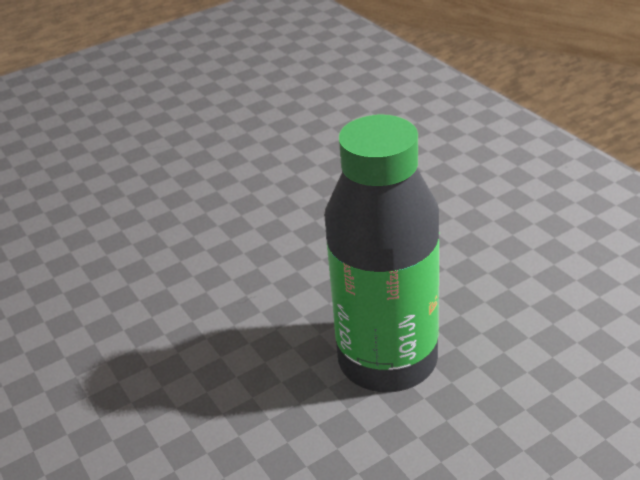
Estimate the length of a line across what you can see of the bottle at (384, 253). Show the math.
True size ≈ 4.5 cm
Edge pixels: (328, 253), (438, 253)
Size in pixels = 438 − 328 = 110 px
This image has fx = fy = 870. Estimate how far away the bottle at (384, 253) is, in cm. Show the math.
Distance from the camera = focal length × true size / size in pixels = 870 × 4.5 / 110 = 35.6 cm
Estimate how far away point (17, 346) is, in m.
0.429
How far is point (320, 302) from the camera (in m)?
0.437
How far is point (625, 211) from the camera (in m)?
0.474
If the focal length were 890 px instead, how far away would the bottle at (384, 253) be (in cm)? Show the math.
Distance from the camera = focal length × true size / size in pixels = 890 × 4.5 / 110 = 36.4 cm
